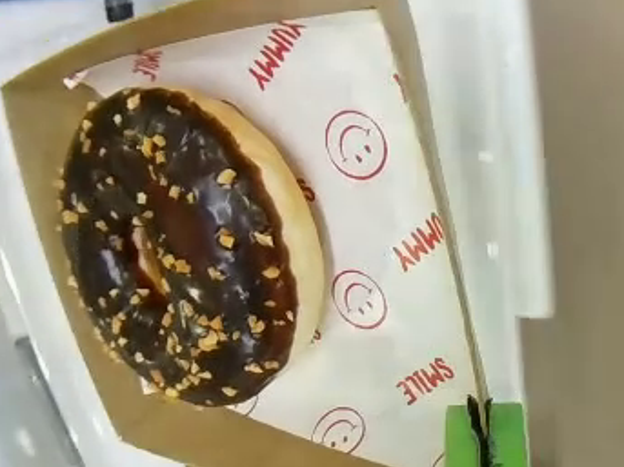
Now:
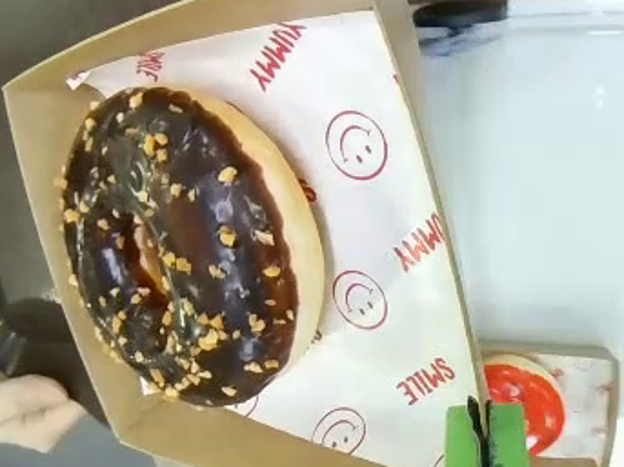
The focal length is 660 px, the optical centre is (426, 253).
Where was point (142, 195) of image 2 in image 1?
moved
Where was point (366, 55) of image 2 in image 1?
moved
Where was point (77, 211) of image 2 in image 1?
moved
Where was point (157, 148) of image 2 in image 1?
moved
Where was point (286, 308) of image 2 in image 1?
moved
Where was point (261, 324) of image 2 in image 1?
moved
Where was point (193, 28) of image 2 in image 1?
moved
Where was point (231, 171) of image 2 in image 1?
moved
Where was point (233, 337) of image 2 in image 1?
moved
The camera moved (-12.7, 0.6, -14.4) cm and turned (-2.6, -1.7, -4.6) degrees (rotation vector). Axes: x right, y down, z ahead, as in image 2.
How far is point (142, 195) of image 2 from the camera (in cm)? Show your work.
Same point in image 1: it moved, so can't triangulate
Estimated depth ≈ 16.1 cm
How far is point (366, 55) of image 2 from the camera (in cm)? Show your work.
Same point in image 1: it moved, so can't triangulate
Estimated depth ≈ 15.1 cm
